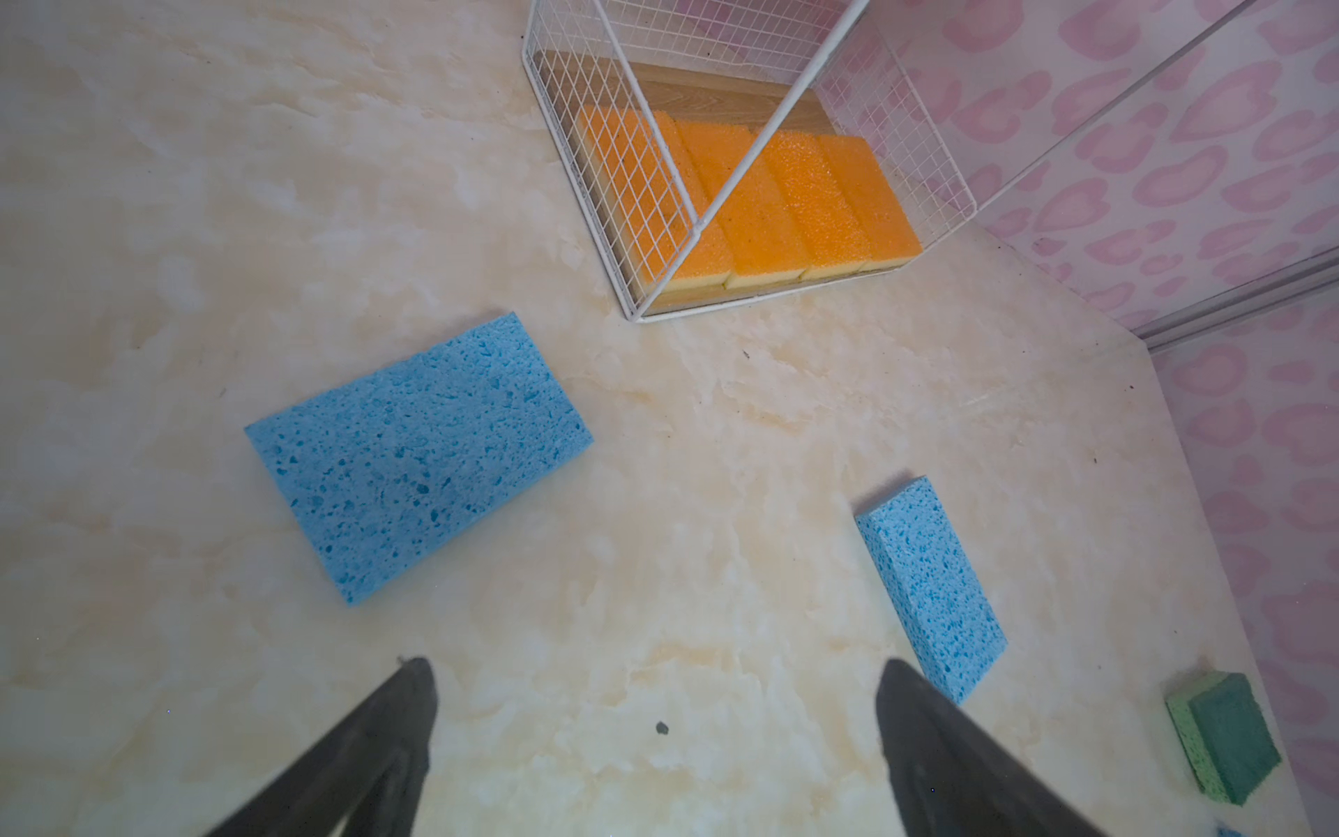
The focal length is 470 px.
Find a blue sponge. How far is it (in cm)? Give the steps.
Location: (402, 455)
Endpoints: (381, 370), (471, 524)
Size in the image = √((471 - 381)² + (524 - 370)²) = 178 px
Real size ≈ 7.4 cm
Depth = focal length × real size / size in the image = 470 × 7.4 / 178 = 19.5 cm
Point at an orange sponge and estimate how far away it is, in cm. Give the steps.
Location: (862, 181)
Endpoints: (848, 136), (896, 266)
Size in the image = √((896 - 848)² + (266 - 136)²) = 139 px
Real size ≈ 12.4 cm
Depth = focal length × real size / size in the image = 470 × 12.4 / 139 = 41.9 cm
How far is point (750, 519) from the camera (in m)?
0.283
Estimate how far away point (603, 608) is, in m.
0.229
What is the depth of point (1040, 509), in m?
0.422
